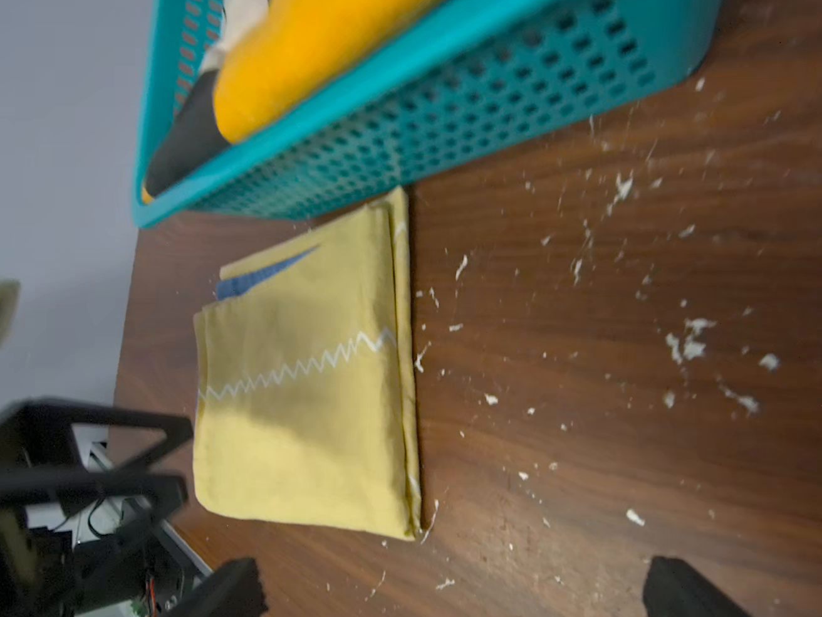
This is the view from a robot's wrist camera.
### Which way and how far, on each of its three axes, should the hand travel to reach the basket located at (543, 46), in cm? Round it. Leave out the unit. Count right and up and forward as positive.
4, 11, 10

